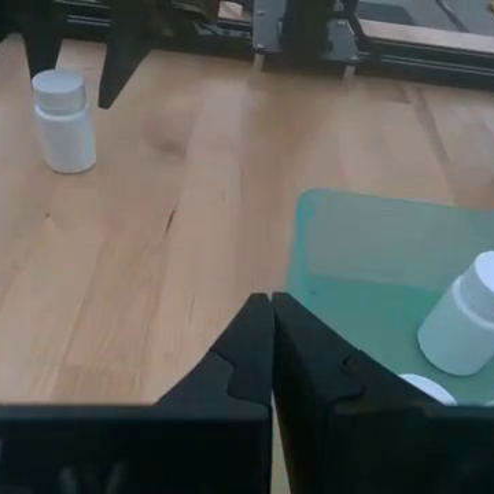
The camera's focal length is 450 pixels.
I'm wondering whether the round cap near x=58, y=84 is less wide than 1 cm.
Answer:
No.
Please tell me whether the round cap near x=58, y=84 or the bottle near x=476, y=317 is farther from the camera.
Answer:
Of the pair the round cap near x=58, y=84 and the bottle near x=476, y=317, the one farther out is the round cap.
